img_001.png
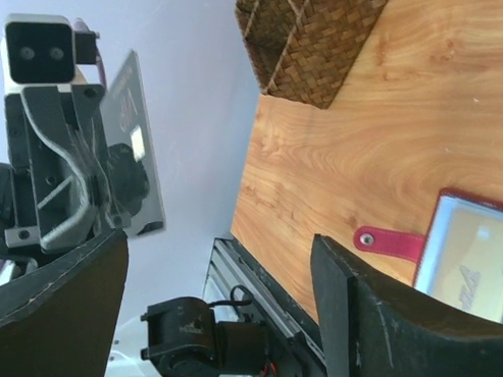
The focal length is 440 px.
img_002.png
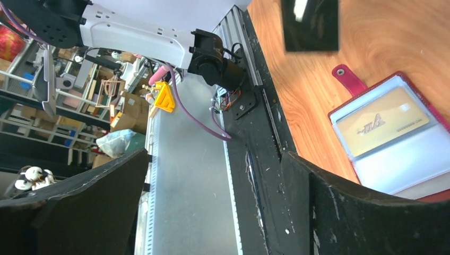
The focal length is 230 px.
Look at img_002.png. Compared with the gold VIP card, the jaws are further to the left in the image.
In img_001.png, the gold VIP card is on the right.
